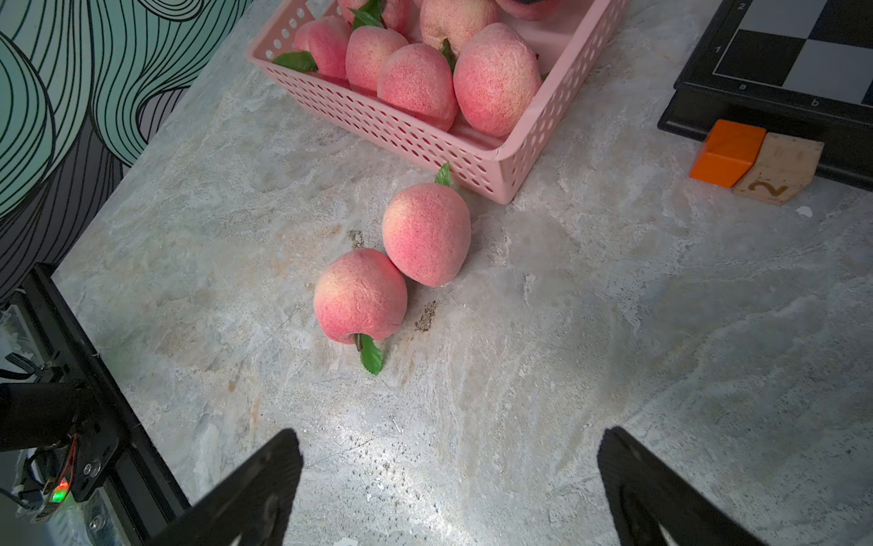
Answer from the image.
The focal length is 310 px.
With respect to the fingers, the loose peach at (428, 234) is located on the left.
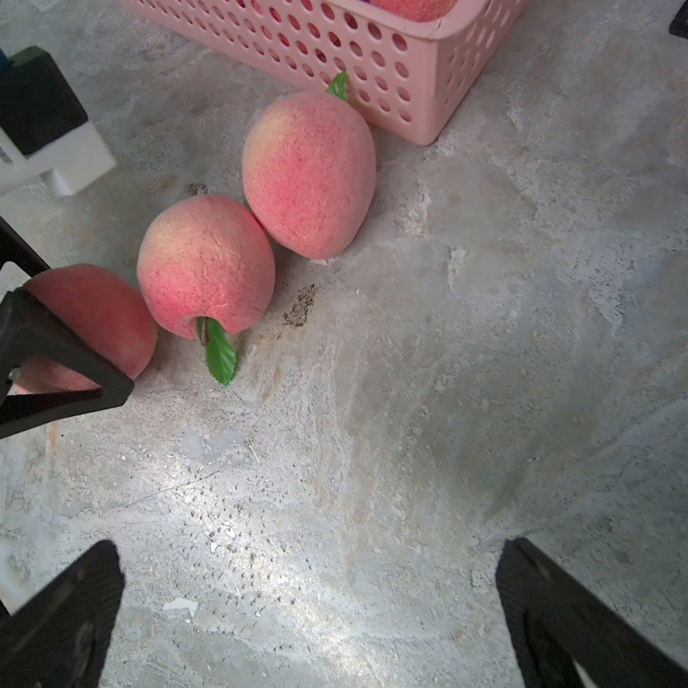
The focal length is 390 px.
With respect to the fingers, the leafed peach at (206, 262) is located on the left.
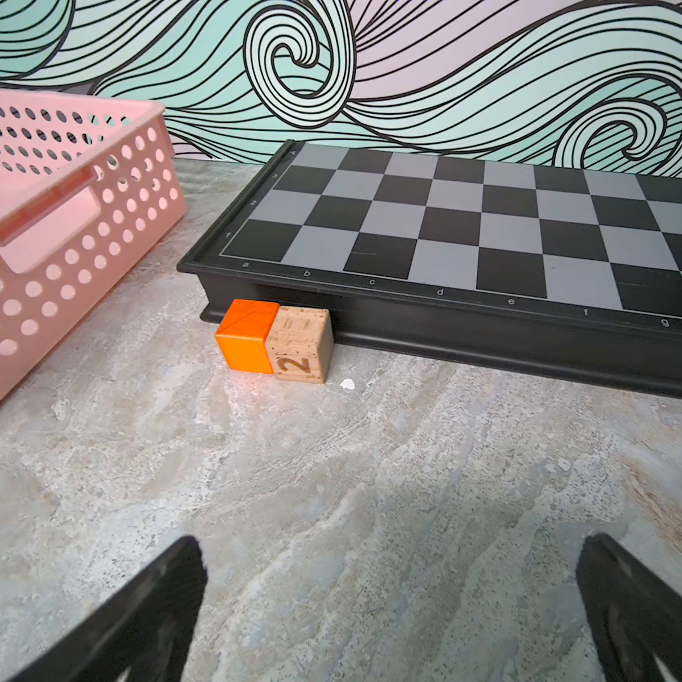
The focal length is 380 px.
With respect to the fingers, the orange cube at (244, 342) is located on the left.
